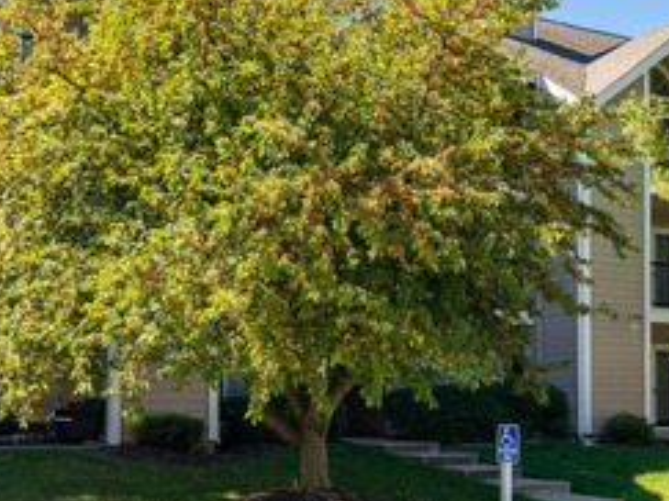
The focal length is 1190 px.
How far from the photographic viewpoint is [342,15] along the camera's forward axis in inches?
500

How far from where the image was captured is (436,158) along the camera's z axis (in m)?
10.5

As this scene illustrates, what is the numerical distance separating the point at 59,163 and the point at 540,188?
4850mm

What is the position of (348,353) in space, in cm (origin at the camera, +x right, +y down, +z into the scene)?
(13, 96, 1108)

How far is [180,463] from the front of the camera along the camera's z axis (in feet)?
56.0

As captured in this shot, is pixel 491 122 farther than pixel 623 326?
No

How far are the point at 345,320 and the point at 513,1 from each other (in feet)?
13.7

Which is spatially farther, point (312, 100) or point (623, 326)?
point (623, 326)

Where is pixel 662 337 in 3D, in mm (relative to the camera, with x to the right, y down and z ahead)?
(7275, 1924, 26134)

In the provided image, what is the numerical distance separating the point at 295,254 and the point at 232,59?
2.38 metres

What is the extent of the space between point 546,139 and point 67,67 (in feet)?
16.0

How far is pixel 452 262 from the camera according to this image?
1088 centimetres

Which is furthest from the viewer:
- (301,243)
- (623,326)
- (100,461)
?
(623,326)

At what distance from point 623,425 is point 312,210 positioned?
14282mm

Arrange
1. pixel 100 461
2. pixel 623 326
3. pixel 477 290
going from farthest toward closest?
pixel 623 326
pixel 100 461
pixel 477 290

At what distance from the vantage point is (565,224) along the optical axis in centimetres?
1237

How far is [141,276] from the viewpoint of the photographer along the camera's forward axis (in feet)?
34.3

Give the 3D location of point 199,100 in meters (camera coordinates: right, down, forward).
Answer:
(-1.33, -1.48, 11.76)

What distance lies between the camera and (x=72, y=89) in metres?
12.0

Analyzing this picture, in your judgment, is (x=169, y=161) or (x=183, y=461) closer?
(x=169, y=161)

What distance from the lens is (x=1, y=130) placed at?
40.5ft

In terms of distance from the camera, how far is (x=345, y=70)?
11291 millimetres

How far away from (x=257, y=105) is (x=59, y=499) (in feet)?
18.2
